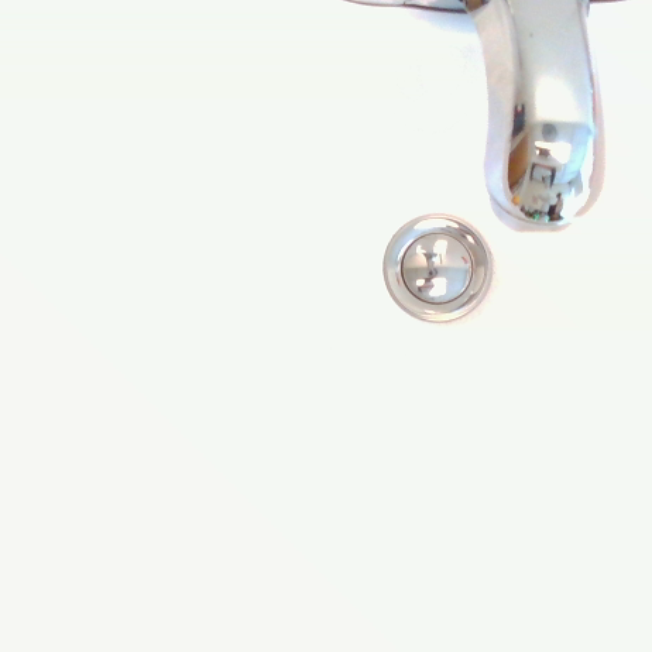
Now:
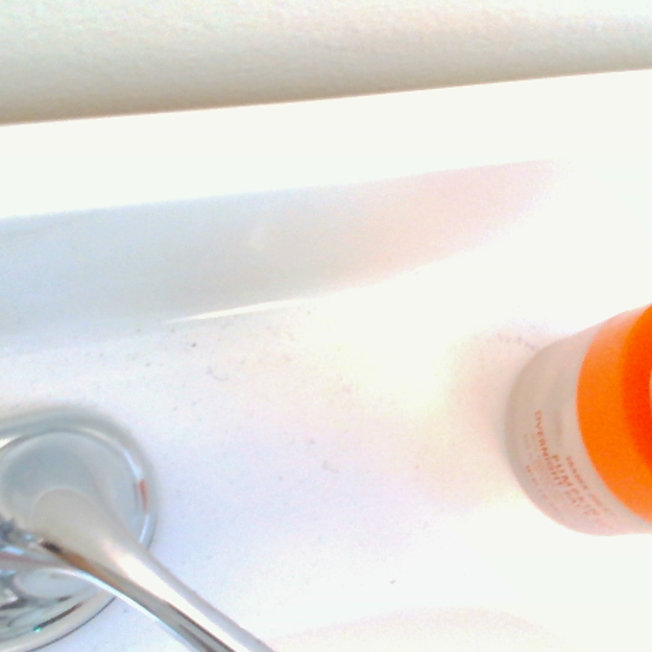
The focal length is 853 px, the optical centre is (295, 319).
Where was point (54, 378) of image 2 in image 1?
out of view
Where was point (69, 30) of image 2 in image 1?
out of view
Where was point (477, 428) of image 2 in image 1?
out of view
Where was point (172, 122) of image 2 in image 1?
out of view
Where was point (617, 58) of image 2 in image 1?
out of view
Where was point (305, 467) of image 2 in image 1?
out of view
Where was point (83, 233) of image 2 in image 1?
out of view
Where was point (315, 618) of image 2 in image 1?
out of view
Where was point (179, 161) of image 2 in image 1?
out of view
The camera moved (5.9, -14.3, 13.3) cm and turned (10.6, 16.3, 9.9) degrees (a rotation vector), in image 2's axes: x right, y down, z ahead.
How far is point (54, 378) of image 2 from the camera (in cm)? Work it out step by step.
In image 1: out of view, so can't triangulate
Estimated depth ≈ 21.2 cm
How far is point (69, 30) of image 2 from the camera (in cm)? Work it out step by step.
In image 1: out of view, so can't triangulate
Estimated depth ≈ 17.5 cm
